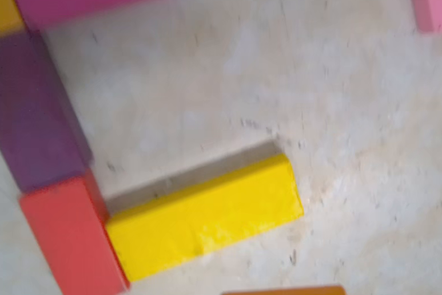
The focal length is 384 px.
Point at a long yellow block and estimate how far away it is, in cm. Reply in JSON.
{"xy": [203, 219], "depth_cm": 18.1}
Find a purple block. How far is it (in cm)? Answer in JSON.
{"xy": [22, 108], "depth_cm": 15.5}
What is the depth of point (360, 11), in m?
0.187
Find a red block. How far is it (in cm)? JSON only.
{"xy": [71, 242], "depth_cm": 17.1}
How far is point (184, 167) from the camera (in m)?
0.187
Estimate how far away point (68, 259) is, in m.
0.172
